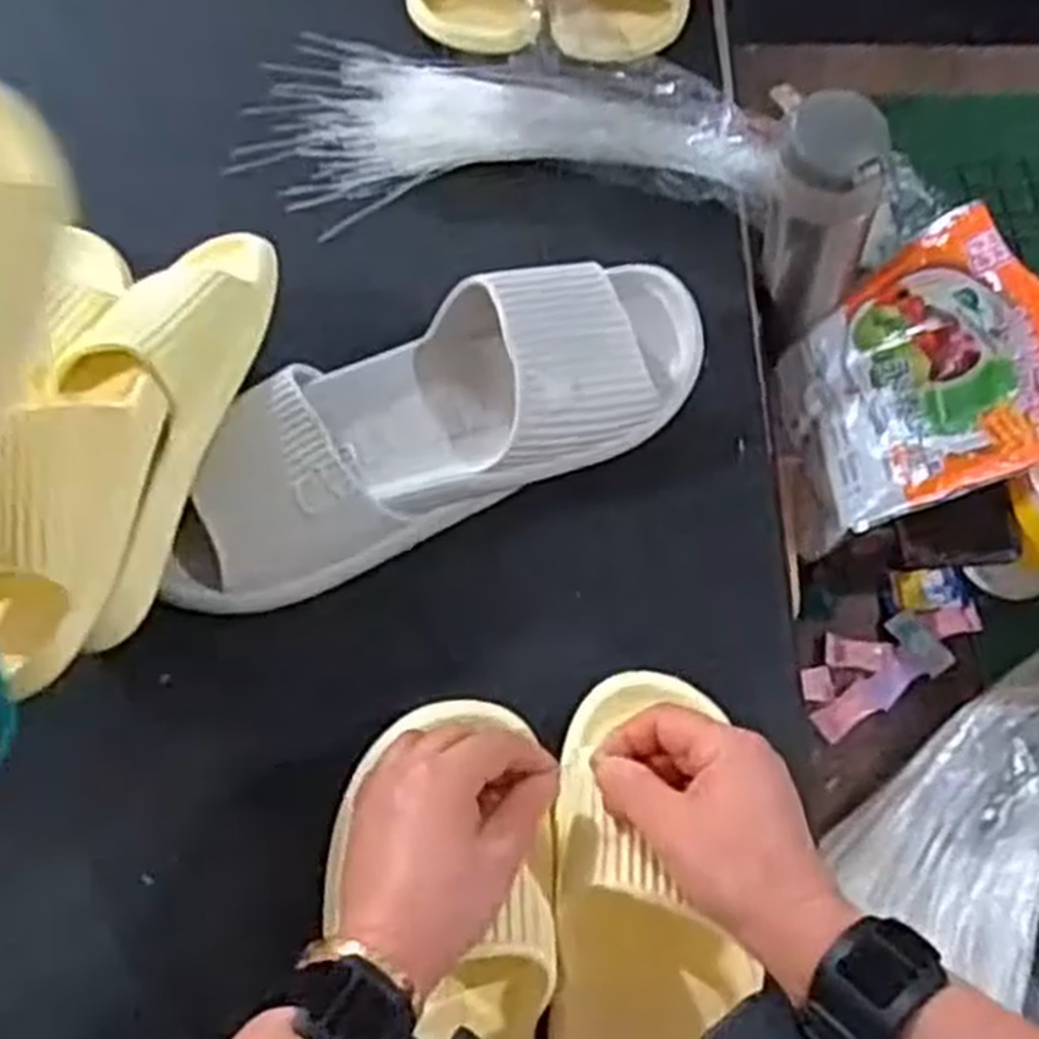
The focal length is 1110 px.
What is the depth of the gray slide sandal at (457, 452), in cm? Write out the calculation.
Edge pixels: (166, 566), (699, 317)
True size ≈ 33.1 cm
Size in the image = √((699 - 166)² + (566 - 317)²) = 588 px
Distance from the camera = focal length · true size / size in the image = 1110 · 33.1 / 588 = 62.5 cm
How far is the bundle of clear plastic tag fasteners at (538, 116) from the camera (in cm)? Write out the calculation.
Edge pixels: (235, 147), (775, 181)
True size ≈ 36.7 cm
Size in the image = √((775 - 235)² + (181 - 147)²) = 541 px
Distance from the camera = focal length · true size / size in the image = 1110 · 36.7 / 541 = 75.3 cm
